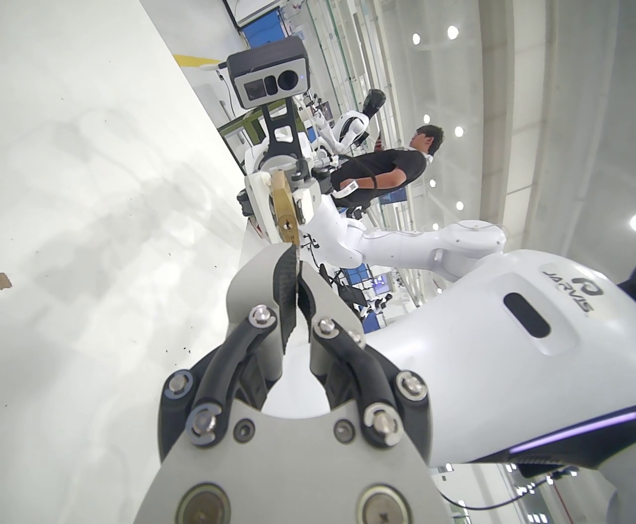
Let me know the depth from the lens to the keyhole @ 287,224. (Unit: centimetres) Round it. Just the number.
15

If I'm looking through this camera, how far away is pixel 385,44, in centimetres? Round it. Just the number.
409

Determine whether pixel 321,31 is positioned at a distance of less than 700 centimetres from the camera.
Yep.

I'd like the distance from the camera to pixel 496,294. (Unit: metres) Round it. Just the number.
0.32

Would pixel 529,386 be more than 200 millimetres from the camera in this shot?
Yep.

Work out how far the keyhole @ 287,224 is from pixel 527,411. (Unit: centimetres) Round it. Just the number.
34

